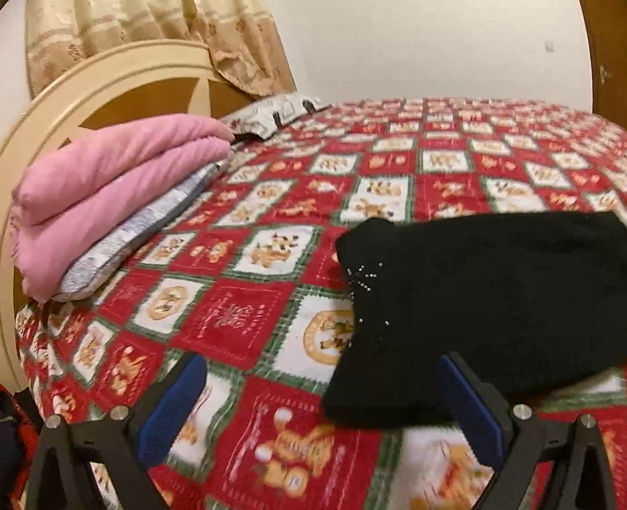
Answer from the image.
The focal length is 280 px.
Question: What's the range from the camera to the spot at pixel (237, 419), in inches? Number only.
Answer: 6.0

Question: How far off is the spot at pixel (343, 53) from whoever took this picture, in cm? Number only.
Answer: 167.3

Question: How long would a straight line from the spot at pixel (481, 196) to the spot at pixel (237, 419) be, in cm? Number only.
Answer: 35.3

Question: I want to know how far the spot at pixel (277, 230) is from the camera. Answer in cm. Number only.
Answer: 32.5

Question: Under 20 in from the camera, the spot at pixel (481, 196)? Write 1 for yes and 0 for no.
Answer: 1

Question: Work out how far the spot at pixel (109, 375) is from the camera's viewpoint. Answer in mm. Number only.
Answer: 209

